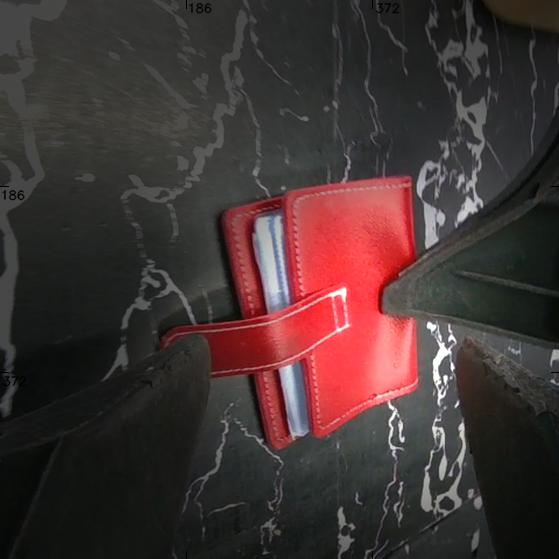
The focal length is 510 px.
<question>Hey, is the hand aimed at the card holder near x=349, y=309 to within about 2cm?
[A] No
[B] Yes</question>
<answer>A</answer>
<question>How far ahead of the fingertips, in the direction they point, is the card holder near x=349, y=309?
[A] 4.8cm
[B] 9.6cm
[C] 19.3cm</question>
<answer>A</answer>
